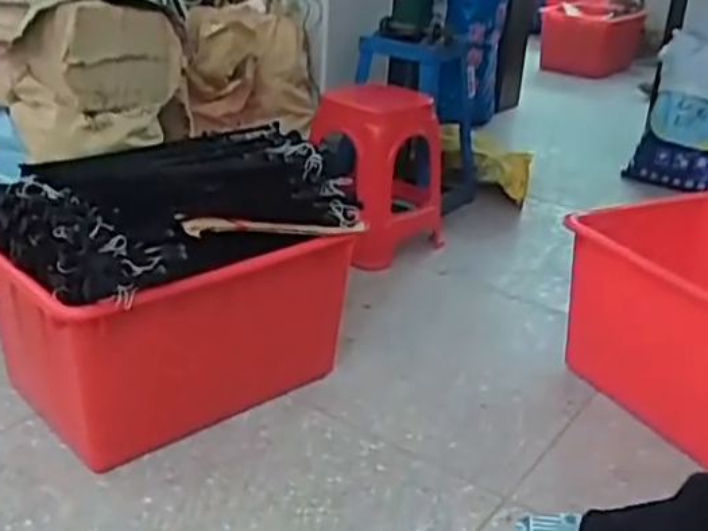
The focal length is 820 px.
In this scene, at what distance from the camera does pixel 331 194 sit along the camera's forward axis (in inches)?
71.31

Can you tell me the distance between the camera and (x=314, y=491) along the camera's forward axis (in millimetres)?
1650

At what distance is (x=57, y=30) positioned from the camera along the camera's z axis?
173.6cm

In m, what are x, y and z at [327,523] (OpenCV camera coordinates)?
(-0.051, 0.489, 1.559)

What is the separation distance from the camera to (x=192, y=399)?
1.74m

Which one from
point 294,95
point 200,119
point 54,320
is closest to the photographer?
point 54,320

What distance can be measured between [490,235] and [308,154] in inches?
44.58

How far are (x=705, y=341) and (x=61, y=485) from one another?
4.222 feet

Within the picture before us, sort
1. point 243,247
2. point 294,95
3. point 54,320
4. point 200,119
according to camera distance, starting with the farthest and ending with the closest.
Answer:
point 294,95 > point 200,119 > point 243,247 > point 54,320

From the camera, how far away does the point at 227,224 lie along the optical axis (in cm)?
164.7

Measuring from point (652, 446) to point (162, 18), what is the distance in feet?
4.73

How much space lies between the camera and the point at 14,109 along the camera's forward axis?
1913 millimetres

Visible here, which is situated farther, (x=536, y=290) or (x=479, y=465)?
(x=536, y=290)

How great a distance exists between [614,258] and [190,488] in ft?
3.23

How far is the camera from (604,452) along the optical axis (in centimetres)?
172.7

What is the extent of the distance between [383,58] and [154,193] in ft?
3.81

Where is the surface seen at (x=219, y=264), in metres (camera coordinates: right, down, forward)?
(-0.261, -0.001, 1.595)

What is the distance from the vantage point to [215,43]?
7.877 feet

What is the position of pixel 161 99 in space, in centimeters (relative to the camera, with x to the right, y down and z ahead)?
(-50.3, -43.4, 214.6)

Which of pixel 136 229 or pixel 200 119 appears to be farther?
pixel 200 119

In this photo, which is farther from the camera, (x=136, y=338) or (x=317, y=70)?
(x=317, y=70)

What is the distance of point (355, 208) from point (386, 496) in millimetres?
616

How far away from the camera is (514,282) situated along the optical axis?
97.71 inches
